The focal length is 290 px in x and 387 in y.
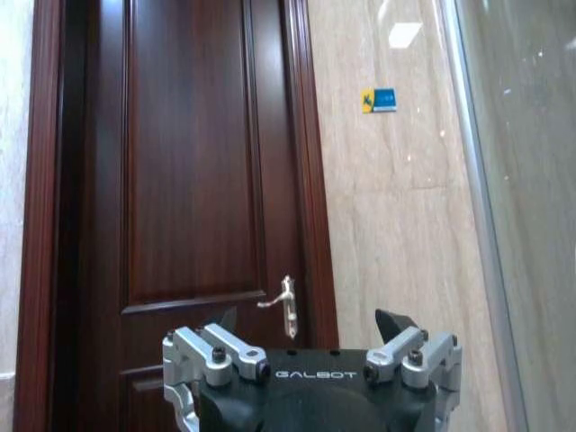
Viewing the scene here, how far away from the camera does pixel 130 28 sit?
3.330 ft

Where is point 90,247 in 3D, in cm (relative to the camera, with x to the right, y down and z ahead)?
(-62.5, 6.5, 89.0)

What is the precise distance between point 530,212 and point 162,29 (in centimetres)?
136.4

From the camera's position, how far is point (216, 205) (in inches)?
38.07

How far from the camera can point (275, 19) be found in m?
1.090

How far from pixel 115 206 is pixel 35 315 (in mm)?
296

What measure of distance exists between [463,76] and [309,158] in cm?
60.5

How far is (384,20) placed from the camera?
1050 mm

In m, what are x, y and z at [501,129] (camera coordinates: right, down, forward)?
(0.725, -0.235, 1.017)

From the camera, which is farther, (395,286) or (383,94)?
(383,94)

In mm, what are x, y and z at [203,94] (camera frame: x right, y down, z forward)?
(-316, -328, 1022)

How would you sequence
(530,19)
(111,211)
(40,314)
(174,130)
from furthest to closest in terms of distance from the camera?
(530,19) > (174,130) > (111,211) > (40,314)

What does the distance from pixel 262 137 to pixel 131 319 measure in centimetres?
60.0

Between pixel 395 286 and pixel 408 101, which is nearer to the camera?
pixel 395 286

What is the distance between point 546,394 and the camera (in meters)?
0.862

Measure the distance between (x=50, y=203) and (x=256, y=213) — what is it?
0.569 meters

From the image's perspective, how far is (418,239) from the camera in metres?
0.931

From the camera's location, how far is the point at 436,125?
3.299 ft

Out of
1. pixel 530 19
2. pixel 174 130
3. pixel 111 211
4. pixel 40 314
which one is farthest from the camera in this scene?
pixel 530 19

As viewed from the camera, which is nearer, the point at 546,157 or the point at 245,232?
the point at 245,232

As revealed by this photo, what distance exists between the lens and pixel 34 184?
31.23 inches

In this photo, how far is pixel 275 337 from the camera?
36.40 inches

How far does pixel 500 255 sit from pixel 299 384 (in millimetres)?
1017
